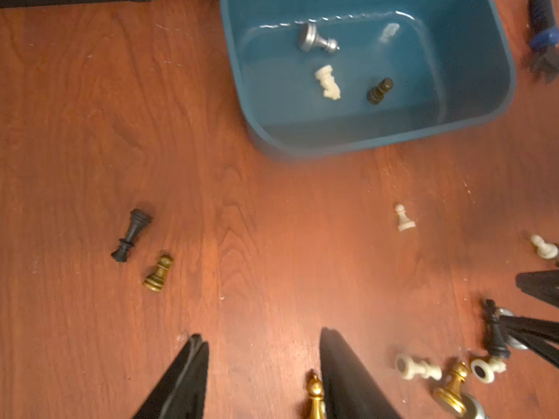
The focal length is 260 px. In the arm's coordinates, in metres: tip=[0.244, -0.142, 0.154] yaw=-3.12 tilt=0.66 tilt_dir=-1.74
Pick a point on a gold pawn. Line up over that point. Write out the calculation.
Gold pawn: at (154, 281)
Spot straight below the gripper: (245, 278)
Error right in the picture: about -0.076 m
Error up in the picture: about 0.001 m
Picture right, in the arm's axes = (cos(yaw), sin(yaw)) = (cos(-3.12), sin(-3.12)) = (-1.000, -0.022)
Picture up, in the arm's axes = (-sin(yaw), cos(yaw)) = (0.022, -1.000)
Move = error right * picture right + error up * picture up = -0.076 * (-1.000, -0.022) + 0.001 * (0.022, -1.000) = (0.076, 0.001) m
New position = tip + move = (0.244, -0.142) + (0.076, 0.001) = (0.320, -0.141) m
Length of the move = sqrt(0.076^2 + 0.001^2) = 0.076 m
Lined up already (within 0.02 m)? 0.076 >= 0.02, so no
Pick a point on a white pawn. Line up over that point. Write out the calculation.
White pawn: at (429, 371)
Spot straight below the gripper: (245, 278)
Error right in the picture: about 0.171 m
Error up in the picture: about -0.082 m
Picture right, in the arm's axes = (cos(yaw), sin(yaw)) = (cos(-3.12), sin(-3.12)) = (-1.000, -0.022)
Picture up, in the arm's axes = (-sin(yaw), cos(yaw)) = (0.022, -1.000)
Move = error right * picture right + error up * picture up = 0.171 * (-1.000, -0.022) + (-0.082) * (0.022, -1.000) = (-0.173, 0.078) m
New position = tip + move = (0.244, -0.142) + (-0.173, 0.078) = (0.071, -0.064) m
Length of the move = sqrt((-0.173)^2 + 0.078^2) = 0.190 m
Lined up already (within 0.02 m)? 0.190 >= 0.02, so no
